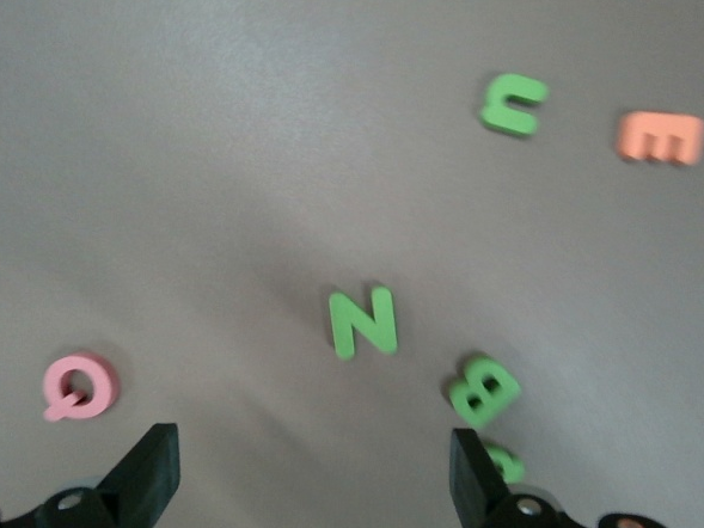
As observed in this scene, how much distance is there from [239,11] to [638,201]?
8.09 inches

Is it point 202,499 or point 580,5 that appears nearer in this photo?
point 580,5

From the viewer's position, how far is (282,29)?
0.209m

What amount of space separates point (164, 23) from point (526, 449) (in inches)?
10.62

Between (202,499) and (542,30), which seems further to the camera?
(202,499)

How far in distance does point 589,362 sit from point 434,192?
116 millimetres

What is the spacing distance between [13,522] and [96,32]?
19.8 centimetres

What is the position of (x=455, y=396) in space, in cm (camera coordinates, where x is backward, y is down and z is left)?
(-22.4, 6.4, -5.0)

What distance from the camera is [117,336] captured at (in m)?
0.224

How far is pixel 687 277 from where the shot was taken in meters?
0.228

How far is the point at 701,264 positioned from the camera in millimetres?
227

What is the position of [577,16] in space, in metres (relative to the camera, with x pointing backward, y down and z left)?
(-0.212, -0.112, -0.102)

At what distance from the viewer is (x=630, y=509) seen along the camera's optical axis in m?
0.242

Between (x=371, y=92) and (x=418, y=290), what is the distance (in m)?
0.095

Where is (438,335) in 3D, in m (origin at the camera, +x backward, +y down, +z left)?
(-0.228, 0.035, -0.042)

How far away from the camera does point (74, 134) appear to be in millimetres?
213

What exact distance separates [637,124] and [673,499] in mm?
194

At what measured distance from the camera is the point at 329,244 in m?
0.221

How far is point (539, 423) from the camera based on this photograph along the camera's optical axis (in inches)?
9.24

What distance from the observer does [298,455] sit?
234 mm
